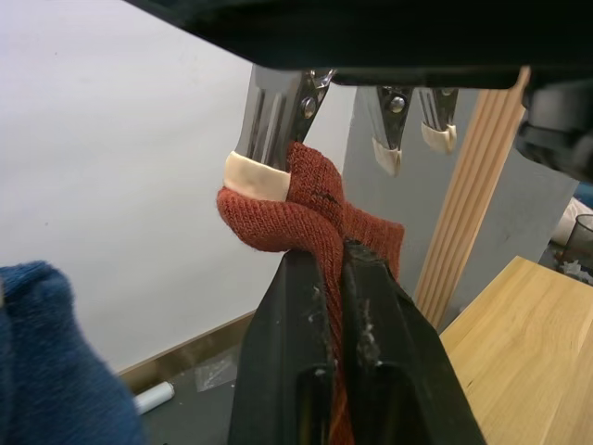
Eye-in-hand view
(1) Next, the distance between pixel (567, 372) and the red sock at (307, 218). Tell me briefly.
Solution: The direct distance between pixel (567, 372) and the red sock at (307, 218) works out to 14.2in.
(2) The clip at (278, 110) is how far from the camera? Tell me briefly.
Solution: Relative to the camera, the clip at (278, 110) sits at a depth of 3.4in.
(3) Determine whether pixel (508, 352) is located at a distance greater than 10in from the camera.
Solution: Yes
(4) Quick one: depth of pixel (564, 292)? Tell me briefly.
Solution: Relative to the camera, pixel (564, 292) sits at a depth of 16.6in.
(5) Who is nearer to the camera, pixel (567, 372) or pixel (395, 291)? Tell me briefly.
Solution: Weighing pixel (567, 372) against pixel (395, 291) for camera distance, the nearer is pixel (395, 291).
